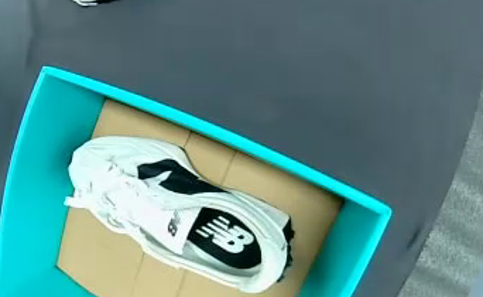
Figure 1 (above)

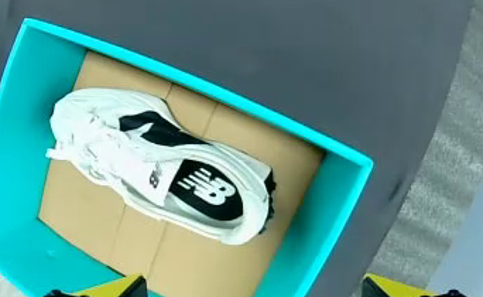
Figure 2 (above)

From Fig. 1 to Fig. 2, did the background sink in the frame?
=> no
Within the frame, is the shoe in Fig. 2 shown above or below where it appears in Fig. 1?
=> above
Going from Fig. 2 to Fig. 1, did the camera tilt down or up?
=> up
